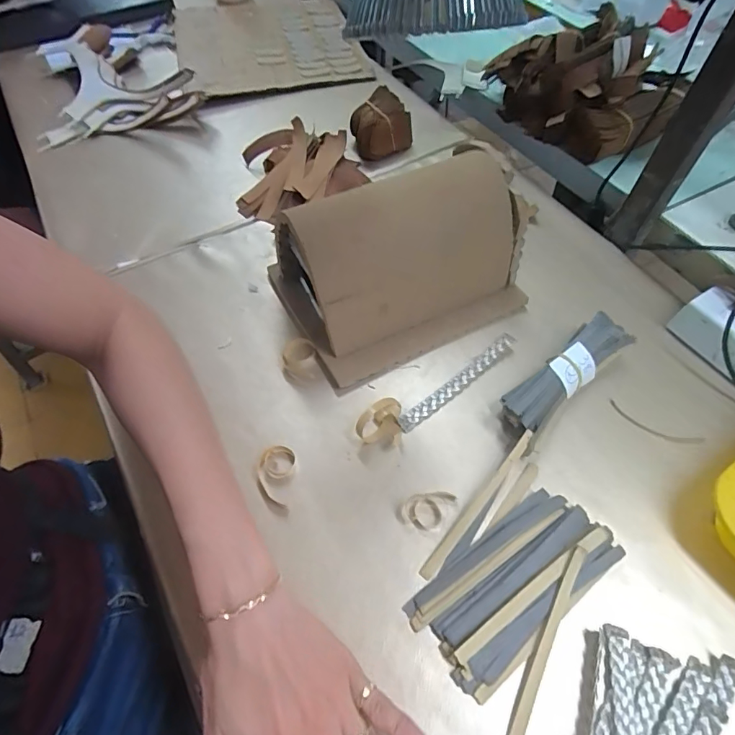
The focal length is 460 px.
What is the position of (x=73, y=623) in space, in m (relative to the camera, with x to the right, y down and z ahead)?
(-0.213, 0.186, 0.335)

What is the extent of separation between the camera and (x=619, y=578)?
321 millimetres

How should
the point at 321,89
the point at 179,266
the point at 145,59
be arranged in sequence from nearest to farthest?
the point at 179,266, the point at 321,89, the point at 145,59

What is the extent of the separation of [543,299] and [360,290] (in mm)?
207

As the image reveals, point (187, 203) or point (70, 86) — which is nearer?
point (187, 203)

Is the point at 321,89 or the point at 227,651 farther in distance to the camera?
the point at 321,89

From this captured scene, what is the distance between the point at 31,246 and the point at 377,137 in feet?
1.349

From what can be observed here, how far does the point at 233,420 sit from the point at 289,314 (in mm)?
119

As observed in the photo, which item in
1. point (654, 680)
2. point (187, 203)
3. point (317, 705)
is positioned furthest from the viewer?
point (187, 203)

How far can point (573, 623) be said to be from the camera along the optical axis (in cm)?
30.8

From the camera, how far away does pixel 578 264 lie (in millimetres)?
496

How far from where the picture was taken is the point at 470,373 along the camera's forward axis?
413 mm

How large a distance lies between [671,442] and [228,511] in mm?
354

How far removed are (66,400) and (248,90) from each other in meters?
0.852

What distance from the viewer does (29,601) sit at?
1.055 ft

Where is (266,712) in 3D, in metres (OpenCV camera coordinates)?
(-0.053, 0.181, 0.242)

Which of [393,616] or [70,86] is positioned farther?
[70,86]

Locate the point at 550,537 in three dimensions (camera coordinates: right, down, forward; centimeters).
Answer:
(13.1, 12.2, 33.1)

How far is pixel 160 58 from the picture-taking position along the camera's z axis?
2.342 feet

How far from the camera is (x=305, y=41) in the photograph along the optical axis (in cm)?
72.8

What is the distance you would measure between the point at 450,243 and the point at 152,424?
0.284 metres

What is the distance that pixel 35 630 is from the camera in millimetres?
316

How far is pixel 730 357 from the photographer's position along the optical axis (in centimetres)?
40.3
